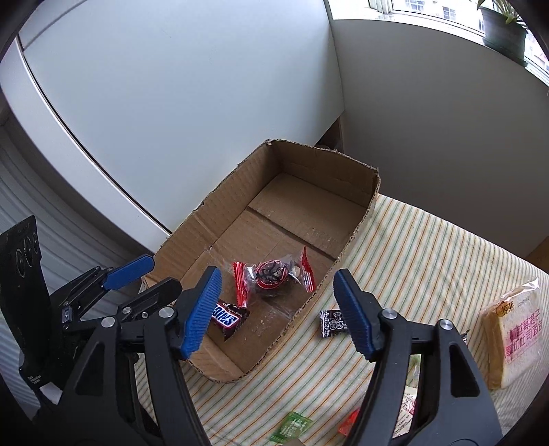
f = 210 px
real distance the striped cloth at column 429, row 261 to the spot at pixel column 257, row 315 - 19.7 centimetres.
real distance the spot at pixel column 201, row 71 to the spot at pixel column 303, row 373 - 38.3 centimetres.
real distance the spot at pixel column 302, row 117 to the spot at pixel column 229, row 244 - 34.5 centimetres.
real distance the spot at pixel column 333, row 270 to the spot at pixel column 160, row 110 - 26.6 centimetres.
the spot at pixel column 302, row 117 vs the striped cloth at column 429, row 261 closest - The striped cloth at column 429, row 261.
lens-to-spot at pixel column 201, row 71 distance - 23.0 centimetres.
